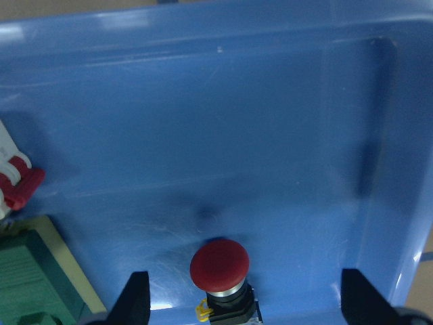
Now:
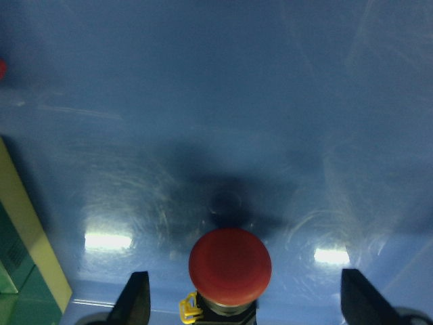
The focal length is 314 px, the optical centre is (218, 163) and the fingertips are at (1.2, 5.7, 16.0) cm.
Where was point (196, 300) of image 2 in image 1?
[207, 303]
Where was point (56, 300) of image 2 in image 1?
out of view
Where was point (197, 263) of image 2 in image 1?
[195, 270]
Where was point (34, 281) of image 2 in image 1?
out of view
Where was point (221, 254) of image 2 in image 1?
[210, 259]
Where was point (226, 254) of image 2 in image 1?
[214, 258]
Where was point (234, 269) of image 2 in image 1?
[220, 266]
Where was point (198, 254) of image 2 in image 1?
[195, 264]
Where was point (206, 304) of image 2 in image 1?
[213, 301]
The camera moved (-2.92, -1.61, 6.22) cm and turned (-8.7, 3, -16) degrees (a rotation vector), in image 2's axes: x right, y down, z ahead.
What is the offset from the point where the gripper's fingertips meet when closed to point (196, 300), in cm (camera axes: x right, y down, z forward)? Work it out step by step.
Same point in image 1: (207, 303)
Lens distortion: small
With the camera's turn undone = (207, 303) rotated by (8.7, -3, 16) degrees = (162, 240)
Parallax in y = 240 − 300 = -60 px
Pixels from centre = 240 − 163 = 77 px
Depth = (focal length × move down − pixels from centre × move ahead) / parallax = (314 × (-1.61) − 77 × 6.22) / (-60) = (-505.54 − 478.94) / (-60) = -984.48 / (-60) = 16.4 cm
Right of the camera = (x − centre x) × depth / focal length = (196 − 218) × 16.4 / 314 = -1.1 cm
Down from the camera = (y − centre y) × depth / focal length = (300 − 163) × 16.4 / 314 = 7.2 cm
From the fingertips = (right, down, depth) − fingertips = (-1.1, 7.2, 16.4) − (1.2, 5.7, 16.0) = (-2.3, 1.5, 0.4) cm
Between the fingers? maybe
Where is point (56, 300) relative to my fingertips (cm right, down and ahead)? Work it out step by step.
Same point in image 1: out of view, so can't triangulate
Depth ≈ 17.8 cm
Right of the camera = (x − centre x) × depth / focal length = (56 − 218) × 17.8 / 314 = -9.2 cm
Down from the camera = (y − centre y) × depth / focal length = (300 − 163) × 17.8 / 314 = 7.8 cm
From the fingertips = (right, down, depth) − fingertips = (-9.2, 7.8, 17.8) − (1.2, 5.7, 16.0) = (-10.4, 2.1, 1.8) cm
Between the fingers? no
